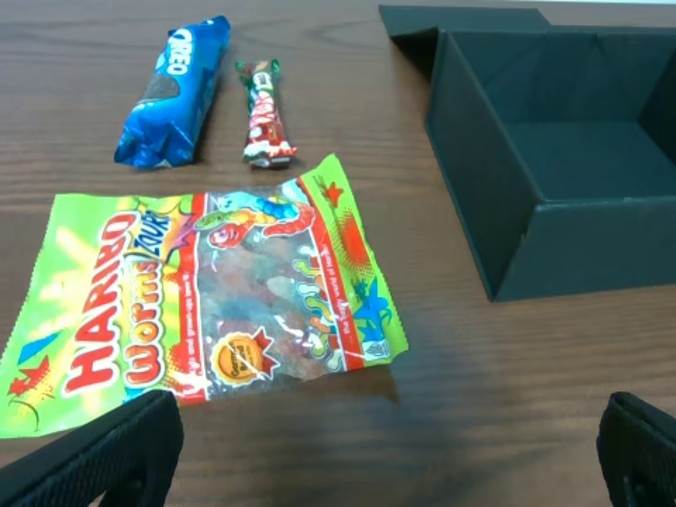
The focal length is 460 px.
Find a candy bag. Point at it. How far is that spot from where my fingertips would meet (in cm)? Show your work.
Where the fingertips would meet: pixel (381, 415), depth ≈ 9.5 cm
Candy bag: pixel (209, 296), depth ≈ 23.0 cm
Ahead = object depth - fingertip depth = 23.0 - 9.5 = 13.5 cm
Right of the fingertips ≈ -8.8 cm
Down from the fingertips ≈ -1.2 cm
Total distance = sqrt(ahead^2 + right^2 + down^2) = sqrt(13.5^2 + (-8.8)^2 + (-1.2)^2) = 16.2 cm
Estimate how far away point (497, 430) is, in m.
0.22
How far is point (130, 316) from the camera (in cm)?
22.3
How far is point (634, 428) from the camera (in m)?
0.08
